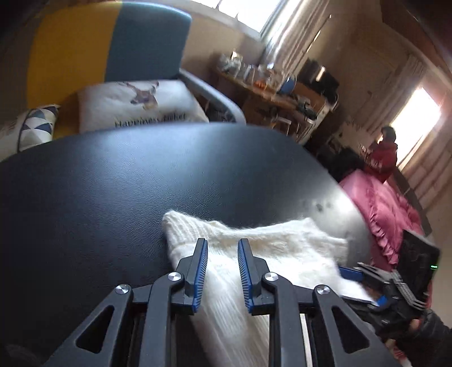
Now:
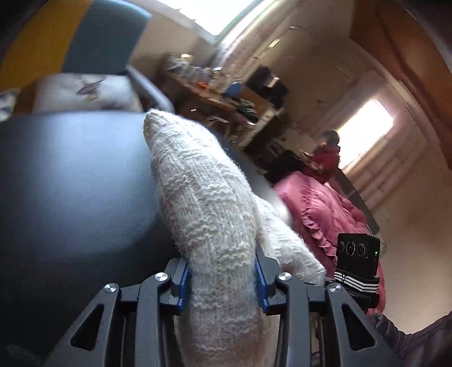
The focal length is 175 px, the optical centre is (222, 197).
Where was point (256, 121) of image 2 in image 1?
[314, 119]
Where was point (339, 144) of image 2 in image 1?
[396, 141]
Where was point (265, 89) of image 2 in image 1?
[314, 82]
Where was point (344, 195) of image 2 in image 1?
[401, 194]
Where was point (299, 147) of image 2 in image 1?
[358, 144]
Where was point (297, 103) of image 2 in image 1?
[349, 96]
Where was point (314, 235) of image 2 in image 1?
[380, 242]
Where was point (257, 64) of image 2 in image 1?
[305, 58]
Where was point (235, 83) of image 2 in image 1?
[288, 80]
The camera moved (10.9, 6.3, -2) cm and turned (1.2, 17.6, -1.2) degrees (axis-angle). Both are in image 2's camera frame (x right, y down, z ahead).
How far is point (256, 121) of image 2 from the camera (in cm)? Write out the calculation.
Same point in image 1: (314, 119)
Lens distortion: too large to triangulate
Depth by eye ~ 176.0 cm
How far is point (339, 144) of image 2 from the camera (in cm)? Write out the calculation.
Same point in image 1: (396, 141)
Lens distortion: too large to triangulate
Depth by eye ~ 164.1 cm
